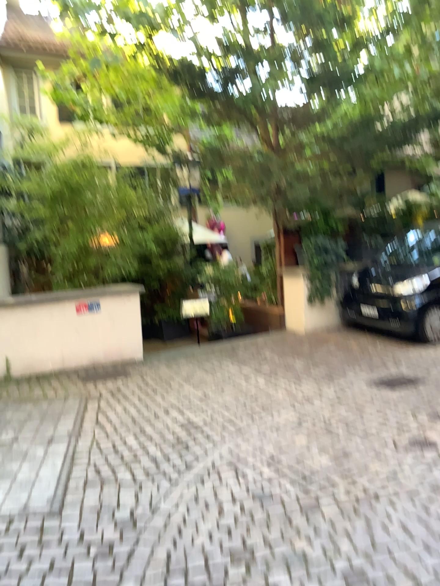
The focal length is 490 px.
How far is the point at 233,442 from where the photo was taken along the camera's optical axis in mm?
3494

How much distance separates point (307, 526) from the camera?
244 centimetres

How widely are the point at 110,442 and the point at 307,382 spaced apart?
6.57ft

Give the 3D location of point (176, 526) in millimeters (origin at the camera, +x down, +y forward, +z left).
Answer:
(1229, 2504, 218)

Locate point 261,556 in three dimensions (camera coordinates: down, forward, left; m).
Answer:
(1.21, 2.19, -0.19)

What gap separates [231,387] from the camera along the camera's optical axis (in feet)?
15.3

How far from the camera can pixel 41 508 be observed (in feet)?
8.84

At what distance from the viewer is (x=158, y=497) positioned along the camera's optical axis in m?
2.82

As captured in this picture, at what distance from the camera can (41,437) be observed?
12.0ft

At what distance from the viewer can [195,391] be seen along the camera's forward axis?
4578 millimetres

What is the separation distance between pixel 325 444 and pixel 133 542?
1548 millimetres

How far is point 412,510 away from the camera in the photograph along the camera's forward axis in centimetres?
260

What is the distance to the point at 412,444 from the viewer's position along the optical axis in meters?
3.38

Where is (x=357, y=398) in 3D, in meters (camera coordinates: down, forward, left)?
(0.95, 4.17, -1.18)

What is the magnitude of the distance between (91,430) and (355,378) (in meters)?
2.50
